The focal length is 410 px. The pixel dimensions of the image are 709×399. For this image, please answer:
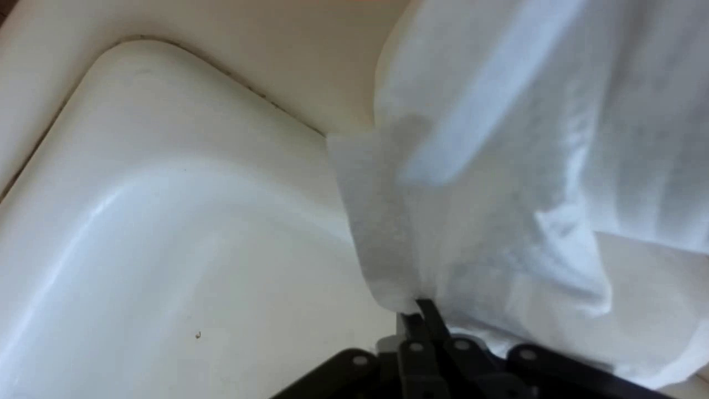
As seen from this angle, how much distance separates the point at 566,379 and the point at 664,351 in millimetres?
36

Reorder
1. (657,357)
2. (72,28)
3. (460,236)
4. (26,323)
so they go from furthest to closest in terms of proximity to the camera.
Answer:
(26,323), (72,28), (460,236), (657,357)

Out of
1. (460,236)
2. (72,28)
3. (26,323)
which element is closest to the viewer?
(460,236)

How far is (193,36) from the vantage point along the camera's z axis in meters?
0.200

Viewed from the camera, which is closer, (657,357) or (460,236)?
(657,357)

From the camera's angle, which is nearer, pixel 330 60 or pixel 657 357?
pixel 657 357

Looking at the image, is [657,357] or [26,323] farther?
[26,323]

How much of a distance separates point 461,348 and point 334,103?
0.165m

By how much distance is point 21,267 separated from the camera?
200mm

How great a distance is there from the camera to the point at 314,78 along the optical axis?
0.218 meters

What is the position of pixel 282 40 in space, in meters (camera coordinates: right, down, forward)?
(-0.039, -0.084, 0.210)

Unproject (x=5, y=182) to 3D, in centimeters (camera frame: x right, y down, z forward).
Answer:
(-16.7, -0.9, 19.4)

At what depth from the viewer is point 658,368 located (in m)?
0.096

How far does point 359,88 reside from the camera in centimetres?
22.4

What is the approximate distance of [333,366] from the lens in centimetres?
10.3

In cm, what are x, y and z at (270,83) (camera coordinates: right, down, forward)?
(-4.6, -6.3, 21.4)

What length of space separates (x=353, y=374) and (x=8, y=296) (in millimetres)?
192

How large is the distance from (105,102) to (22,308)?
113 mm

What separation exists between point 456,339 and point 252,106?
0.176 metres

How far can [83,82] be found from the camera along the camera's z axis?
0.628ft

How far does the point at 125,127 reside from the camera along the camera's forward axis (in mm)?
203

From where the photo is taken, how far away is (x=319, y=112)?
0.732ft

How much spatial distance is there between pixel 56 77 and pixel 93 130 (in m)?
0.027
